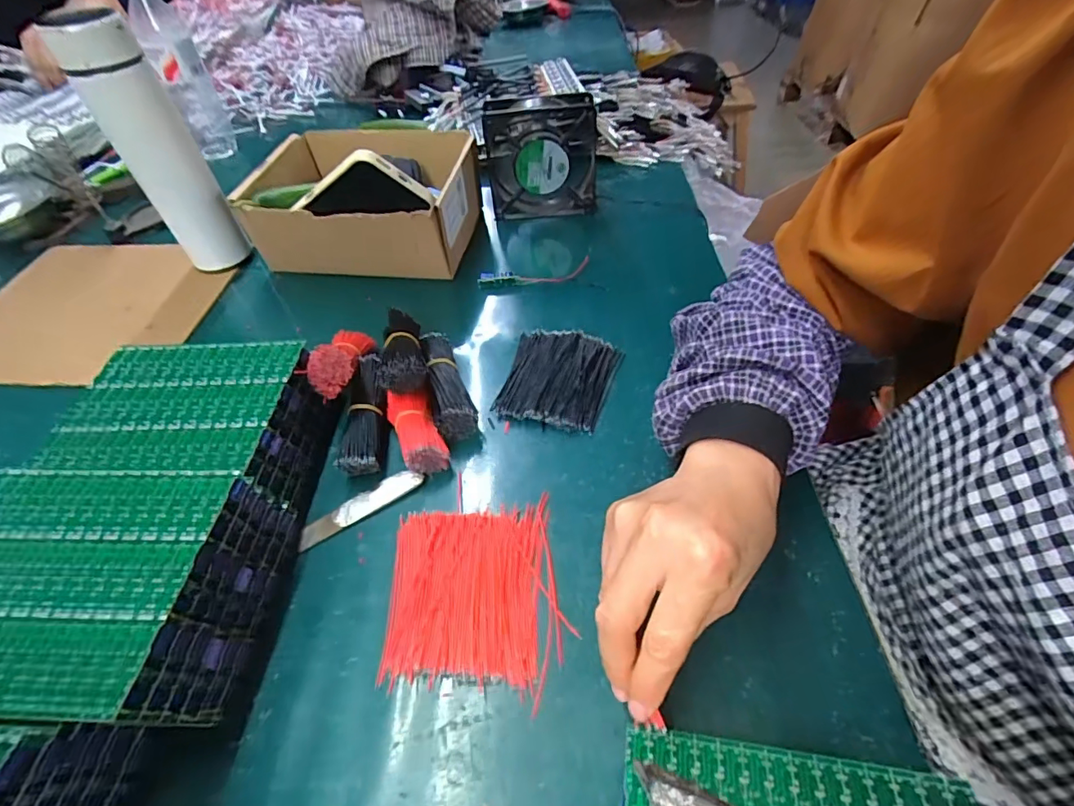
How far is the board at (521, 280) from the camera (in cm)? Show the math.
Opposite edges: (477, 283), (589, 263)
True span ≈ 11.8 cm
Span in the image = √((589 − 477)² + (283 − 263)²) = 114 px
Focal length ≈ 500 px
Distance = focal length × true span ÷ span in the image = 500 × 11.8 ÷ 114 = 51.8 cm
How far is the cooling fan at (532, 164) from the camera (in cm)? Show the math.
Opposite edges: (539, 97), (539, 217)
True span ≈ 13.6 cm
Span in the image = 217 − 97 = 120 px
Distance = focal length × true span ÷ span in the image = 500 × 13.6 ÷ 120 = 56.7 cm
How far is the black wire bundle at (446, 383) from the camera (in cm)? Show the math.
Opposite edges: (424, 334), (465, 441)
True span ≈ 9.4 cm
Span in the image = √((465 − 424)² + (441 − 334)²) = 115 px
Distance = focal length × true span ÷ span in the image = 500 × 9.4 ÷ 115 = 40.9 cm
